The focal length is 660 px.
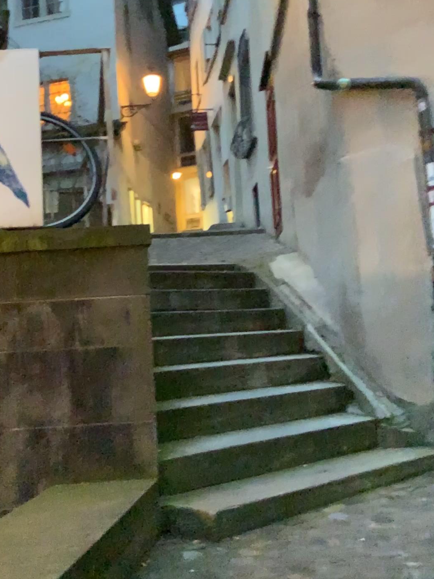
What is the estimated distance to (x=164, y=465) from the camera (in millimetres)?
3266

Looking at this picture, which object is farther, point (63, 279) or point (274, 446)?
point (274, 446)

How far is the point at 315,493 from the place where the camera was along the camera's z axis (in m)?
3.24

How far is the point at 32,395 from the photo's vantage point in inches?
122

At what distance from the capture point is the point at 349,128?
4.59 metres

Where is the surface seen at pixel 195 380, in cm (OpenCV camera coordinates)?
(-13, 56, 407)

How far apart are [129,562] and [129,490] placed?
0.95ft

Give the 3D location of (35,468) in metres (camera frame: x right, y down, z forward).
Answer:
(-0.84, 0.83, 3.06)

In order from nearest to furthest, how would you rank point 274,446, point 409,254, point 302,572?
point 302,572 → point 274,446 → point 409,254

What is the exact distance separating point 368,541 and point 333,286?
2.41 metres

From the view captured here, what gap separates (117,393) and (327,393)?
5.35 feet

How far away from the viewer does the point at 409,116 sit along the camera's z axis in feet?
14.2

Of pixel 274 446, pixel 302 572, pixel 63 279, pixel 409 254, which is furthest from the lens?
pixel 409 254

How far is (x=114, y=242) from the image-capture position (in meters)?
3.13

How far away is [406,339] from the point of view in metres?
4.19

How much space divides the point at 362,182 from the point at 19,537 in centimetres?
320

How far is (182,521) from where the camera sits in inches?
116

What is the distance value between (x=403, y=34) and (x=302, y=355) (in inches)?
89.2

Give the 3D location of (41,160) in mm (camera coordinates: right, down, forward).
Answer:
(-880, -648, 3328)

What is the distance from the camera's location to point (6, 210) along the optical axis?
10.6ft

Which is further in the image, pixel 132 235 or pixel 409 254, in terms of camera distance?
pixel 409 254

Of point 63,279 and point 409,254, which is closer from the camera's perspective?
point 63,279

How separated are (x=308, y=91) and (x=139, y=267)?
96.6 inches
